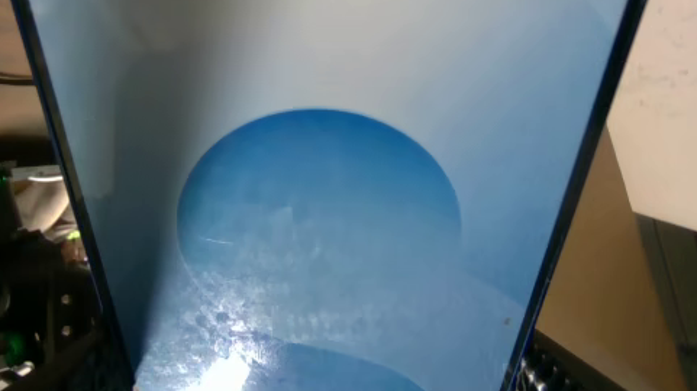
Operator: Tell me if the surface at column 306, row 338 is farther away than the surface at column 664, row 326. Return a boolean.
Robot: false
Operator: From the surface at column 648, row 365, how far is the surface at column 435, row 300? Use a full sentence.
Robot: The actual distance between the surface at column 648, row 365 and the surface at column 435, row 300 is close to 99.8 centimeters.
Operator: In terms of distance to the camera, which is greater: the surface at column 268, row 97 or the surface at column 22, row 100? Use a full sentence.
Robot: Between the surface at column 268, row 97 and the surface at column 22, row 100, the greater distance from the camera belongs to the surface at column 22, row 100.
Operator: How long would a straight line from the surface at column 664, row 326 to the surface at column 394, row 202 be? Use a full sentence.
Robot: The distance from the surface at column 664, row 326 to the surface at column 394, row 202 is 100.1 centimeters.
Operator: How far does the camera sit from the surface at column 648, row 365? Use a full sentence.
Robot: From the lens, the surface at column 648, row 365 is about 87.6 centimeters away.
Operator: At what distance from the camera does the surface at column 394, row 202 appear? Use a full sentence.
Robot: The surface at column 394, row 202 sits 6.6 centimeters from the camera.
